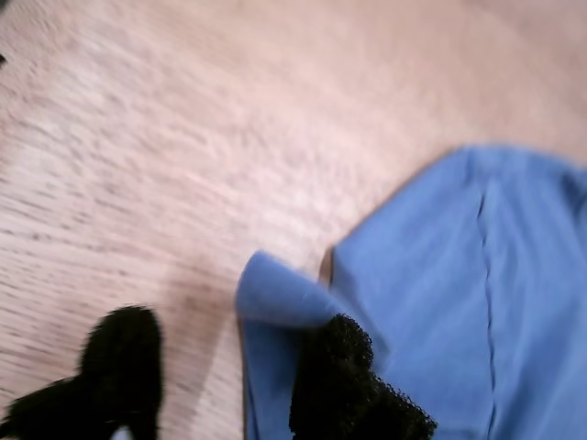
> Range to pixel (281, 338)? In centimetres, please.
About 12.8 centimetres from the camera.
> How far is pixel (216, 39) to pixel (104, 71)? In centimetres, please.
Roughly 5.1 centimetres in a straight line.
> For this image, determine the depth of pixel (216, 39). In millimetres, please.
I'd say 147 millimetres.
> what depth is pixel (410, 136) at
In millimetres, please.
The depth is 188 millimetres.
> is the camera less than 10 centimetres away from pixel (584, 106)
no
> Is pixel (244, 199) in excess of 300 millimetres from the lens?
no
